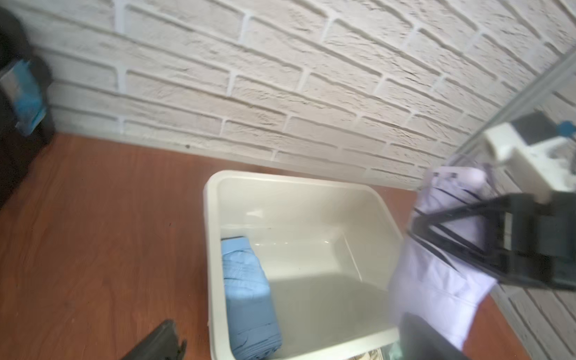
I'd like the distance from the camera to the lilac umbrella near [435, 266]. Give it in m. Answer in a sentence.
The camera sees the lilac umbrella near [435, 266] at a depth of 0.20 m.

what is distance between the storage box near [213, 266] and the lilac umbrella near [435, 266]
Give it in m. Answer in a sentence.
The storage box near [213, 266] and the lilac umbrella near [435, 266] are 0.20 m apart.

For my depth test, please say which of the spot at pixel [191, 126] and the folded blue umbrella near [250, 303] is the farther object. Answer in a sentence.
Between the spot at pixel [191, 126] and the folded blue umbrella near [250, 303], the object deeper in the scene is the spot at pixel [191, 126].

The spot at pixel [353, 169] — depth, in m? Answer in a sentence.
Looking through the camera, the spot at pixel [353, 169] is about 0.71 m away.

Tell me: the spot at pixel [244, 142] or the spot at pixel [464, 312], which is nearer the camera? Answer in a sentence.
Comparing the spot at pixel [244, 142] with the spot at pixel [464, 312], the nearer to the camera is the spot at pixel [464, 312].

How far from the camera would you say the storage box near [213, 266] is, in m? Answer in a sentence.
Measured from the camera, the storage box near [213, 266] is 0.22 m away.

Range to the spot at pixel [58, 267], in m? Answer in a sentence.
From the viewpoint of this photo, the spot at pixel [58, 267] is 0.29 m away.

